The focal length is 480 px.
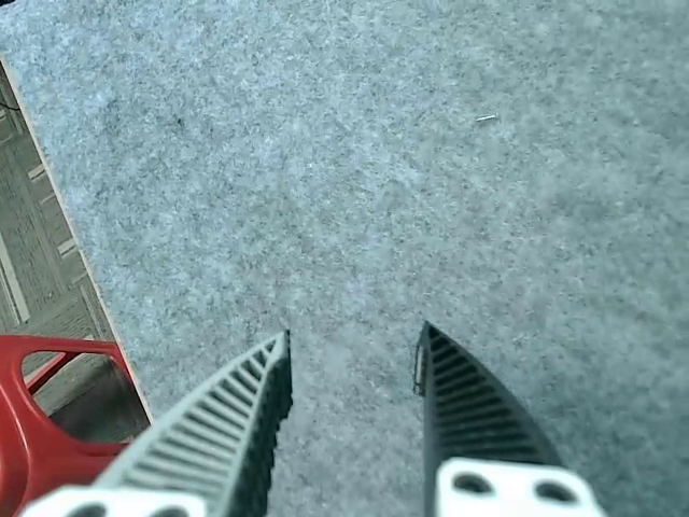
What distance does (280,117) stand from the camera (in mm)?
246

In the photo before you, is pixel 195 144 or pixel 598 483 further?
pixel 195 144

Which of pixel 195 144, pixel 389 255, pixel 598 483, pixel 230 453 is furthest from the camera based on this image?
pixel 195 144

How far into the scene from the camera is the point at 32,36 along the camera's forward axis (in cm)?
30.3

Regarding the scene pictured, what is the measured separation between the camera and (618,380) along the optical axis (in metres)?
0.18

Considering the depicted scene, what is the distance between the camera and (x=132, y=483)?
77 mm

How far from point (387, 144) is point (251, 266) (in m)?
0.09

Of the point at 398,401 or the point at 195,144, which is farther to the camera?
the point at 195,144

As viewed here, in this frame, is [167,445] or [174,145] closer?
[167,445]

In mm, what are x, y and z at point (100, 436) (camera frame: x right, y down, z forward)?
(-516, 378, 1040)

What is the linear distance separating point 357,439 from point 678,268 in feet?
0.46

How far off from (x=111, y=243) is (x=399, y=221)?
14.6 centimetres

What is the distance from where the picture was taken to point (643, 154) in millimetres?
202

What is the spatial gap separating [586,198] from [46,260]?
1349mm

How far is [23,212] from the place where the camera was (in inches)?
51.56

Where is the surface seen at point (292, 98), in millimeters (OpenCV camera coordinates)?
(-26, -82, 247)

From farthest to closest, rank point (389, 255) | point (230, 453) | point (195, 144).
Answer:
1. point (195, 144)
2. point (389, 255)
3. point (230, 453)

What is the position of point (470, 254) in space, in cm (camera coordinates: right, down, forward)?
(5.4, -0.2, 20.5)

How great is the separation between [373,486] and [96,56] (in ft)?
0.91

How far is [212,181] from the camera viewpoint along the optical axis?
243mm

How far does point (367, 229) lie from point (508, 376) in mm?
84

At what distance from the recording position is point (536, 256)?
199 mm

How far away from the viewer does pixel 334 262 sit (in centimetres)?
21.7
